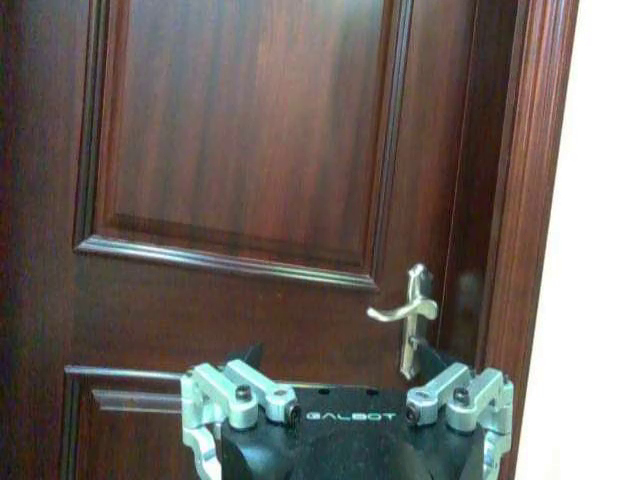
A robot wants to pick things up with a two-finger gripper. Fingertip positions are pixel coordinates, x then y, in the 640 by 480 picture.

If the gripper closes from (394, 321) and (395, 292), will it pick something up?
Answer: Yes

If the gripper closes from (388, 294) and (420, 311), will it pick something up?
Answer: No

